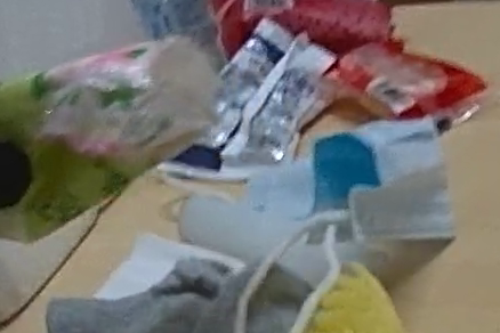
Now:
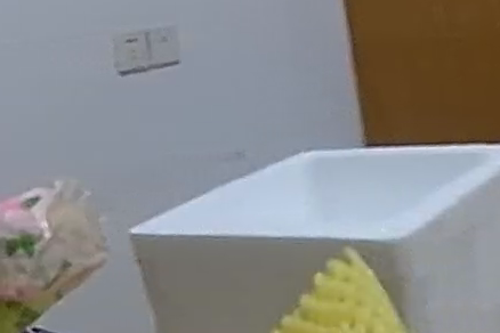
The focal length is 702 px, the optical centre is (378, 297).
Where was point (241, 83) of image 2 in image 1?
out of view
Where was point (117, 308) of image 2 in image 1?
out of view
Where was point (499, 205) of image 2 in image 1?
out of view
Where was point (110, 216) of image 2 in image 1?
out of view
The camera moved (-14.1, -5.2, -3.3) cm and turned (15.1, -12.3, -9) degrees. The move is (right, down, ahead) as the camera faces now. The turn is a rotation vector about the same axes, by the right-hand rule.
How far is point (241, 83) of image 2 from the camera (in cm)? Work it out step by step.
In image 1: out of view, so can't triangulate
Depth ≈ 159.8 cm
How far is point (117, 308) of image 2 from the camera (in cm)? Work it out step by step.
In image 1: out of view, so can't triangulate
Depth ≈ 135.9 cm
